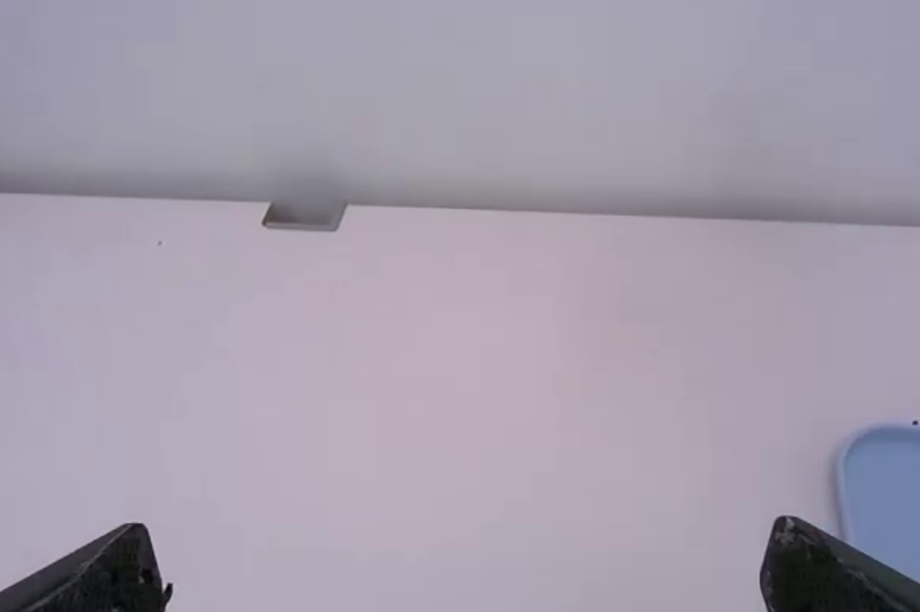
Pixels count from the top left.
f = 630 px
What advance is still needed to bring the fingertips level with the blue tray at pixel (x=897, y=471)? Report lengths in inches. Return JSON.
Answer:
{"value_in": 7.4}
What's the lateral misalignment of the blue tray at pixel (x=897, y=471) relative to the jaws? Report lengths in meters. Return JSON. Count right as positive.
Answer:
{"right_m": 0.229}
